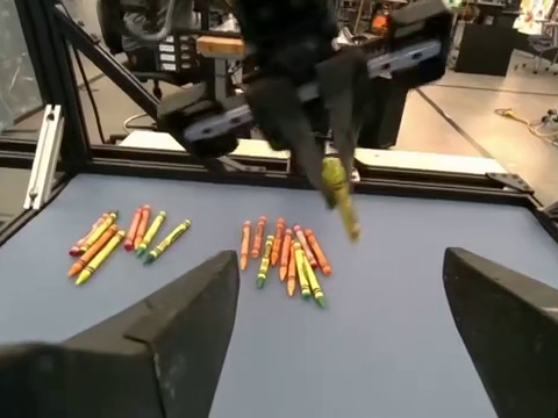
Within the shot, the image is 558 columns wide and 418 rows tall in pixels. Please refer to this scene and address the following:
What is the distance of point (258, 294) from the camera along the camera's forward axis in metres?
0.403

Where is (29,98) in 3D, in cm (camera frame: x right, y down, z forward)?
(-185.0, -82.7, 289.6)

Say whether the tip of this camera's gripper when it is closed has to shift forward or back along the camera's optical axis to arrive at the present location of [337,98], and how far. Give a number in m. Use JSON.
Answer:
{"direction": "forward", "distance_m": 0.101}

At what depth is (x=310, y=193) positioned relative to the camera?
1.940ft

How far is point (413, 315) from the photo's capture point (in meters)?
0.384

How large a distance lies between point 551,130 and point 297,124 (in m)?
4.127

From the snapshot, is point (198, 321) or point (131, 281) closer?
point (198, 321)

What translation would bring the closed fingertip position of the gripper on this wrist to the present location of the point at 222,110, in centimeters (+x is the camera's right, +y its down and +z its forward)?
(-5.4, -8.1, 13.7)

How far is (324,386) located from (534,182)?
287.6 centimetres

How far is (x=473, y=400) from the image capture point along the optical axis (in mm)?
307

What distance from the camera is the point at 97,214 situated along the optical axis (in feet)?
1.687

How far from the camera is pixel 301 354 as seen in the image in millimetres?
341

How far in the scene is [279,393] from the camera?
310 mm

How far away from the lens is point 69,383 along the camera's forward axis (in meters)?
0.043

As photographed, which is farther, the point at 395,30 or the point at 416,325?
the point at 416,325

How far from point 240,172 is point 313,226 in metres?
0.159

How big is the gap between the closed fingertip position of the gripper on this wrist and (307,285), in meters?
0.309

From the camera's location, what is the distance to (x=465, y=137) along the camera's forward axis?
3196 millimetres

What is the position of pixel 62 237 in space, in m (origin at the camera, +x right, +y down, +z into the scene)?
(-0.261, 0.034, 0.471)

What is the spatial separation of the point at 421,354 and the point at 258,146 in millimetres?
481

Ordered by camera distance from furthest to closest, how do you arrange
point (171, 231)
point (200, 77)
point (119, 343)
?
point (200, 77) > point (171, 231) > point (119, 343)

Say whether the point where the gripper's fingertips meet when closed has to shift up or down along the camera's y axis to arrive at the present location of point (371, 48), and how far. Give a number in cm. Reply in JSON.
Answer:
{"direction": "up", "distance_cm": 11.6}

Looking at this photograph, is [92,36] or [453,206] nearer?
[92,36]

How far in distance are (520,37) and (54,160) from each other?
621.3 cm

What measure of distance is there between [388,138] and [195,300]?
287.0cm

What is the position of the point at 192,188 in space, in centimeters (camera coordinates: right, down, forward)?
(-13.1, -3.1, 58.3)

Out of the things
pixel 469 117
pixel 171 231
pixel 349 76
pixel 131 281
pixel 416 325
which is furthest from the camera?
pixel 469 117
